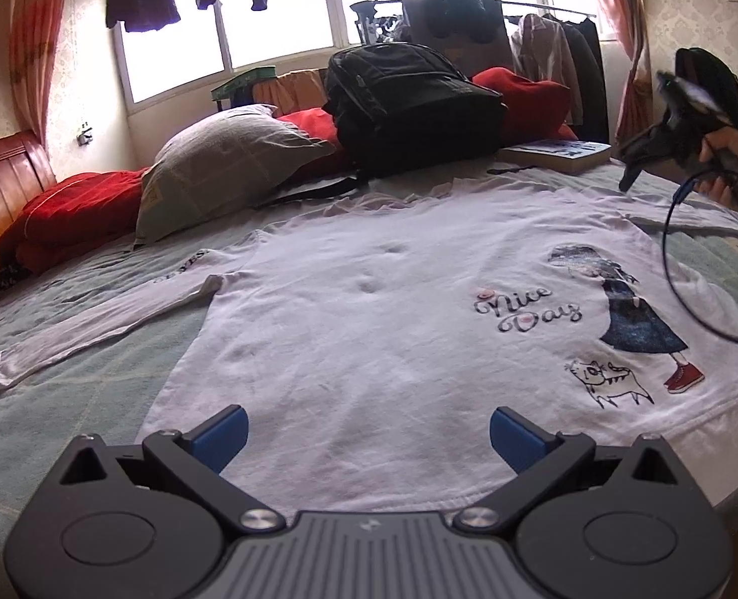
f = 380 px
Input: Report the depth value at pixel <115, 184>.
[A] 143 centimeters
[B] 94 centimeters
Output: [B] 94 centimeters
Input: Along the viewing direction, how far away is pixel <78, 219>?
[A] 437 centimeters
[B] 74 centimeters
[C] 241 centimeters
[D] 134 centimeters
Output: [B] 74 centimeters
Input: Where along the depth axis is pixel <204, 388>, counting from the camera?
[A] 22 centimeters
[B] 44 centimeters
[C] 32 centimeters
Output: [A] 22 centimeters
Input: Depth of pixel <501, 14> from the viewer?
[A] 94 centimeters
[B] 141 centimeters
[C] 63 centimeters
Output: [B] 141 centimeters
